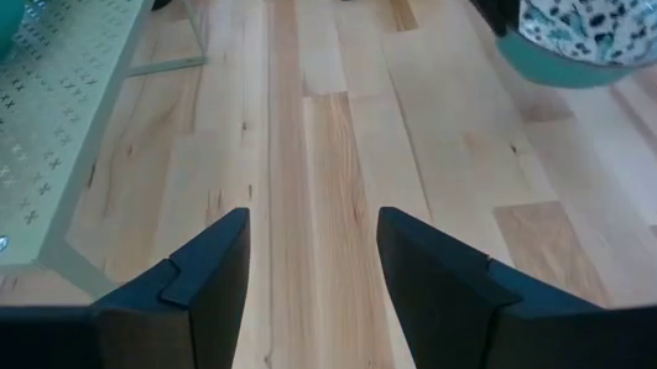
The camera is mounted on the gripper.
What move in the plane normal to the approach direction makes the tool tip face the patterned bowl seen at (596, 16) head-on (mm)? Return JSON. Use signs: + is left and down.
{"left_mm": -238, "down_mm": -54}
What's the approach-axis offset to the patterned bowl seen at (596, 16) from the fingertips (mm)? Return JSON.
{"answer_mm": 235}
